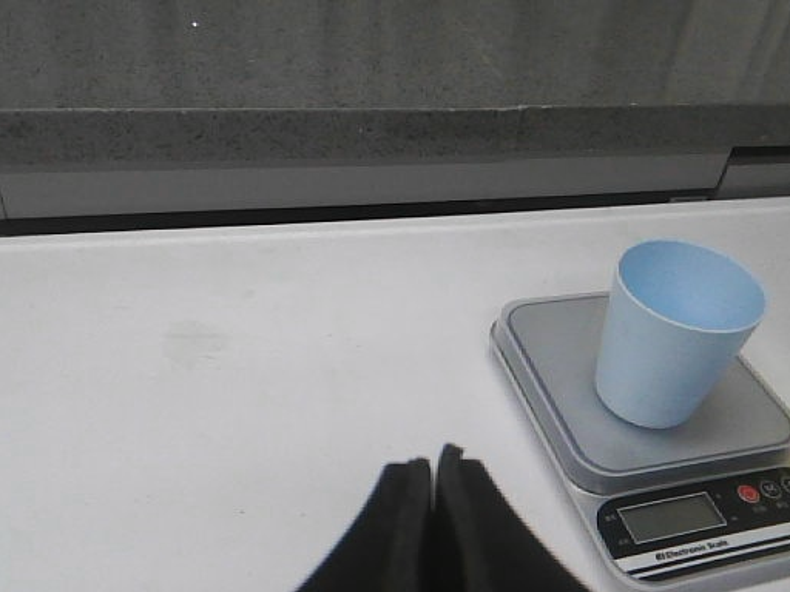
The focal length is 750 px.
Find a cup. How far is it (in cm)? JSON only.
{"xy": [685, 307], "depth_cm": 42.1}
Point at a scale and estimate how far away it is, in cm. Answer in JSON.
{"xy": [713, 497], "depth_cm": 40.4}
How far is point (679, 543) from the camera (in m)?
0.380
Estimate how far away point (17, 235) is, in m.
0.556
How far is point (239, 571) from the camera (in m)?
0.366
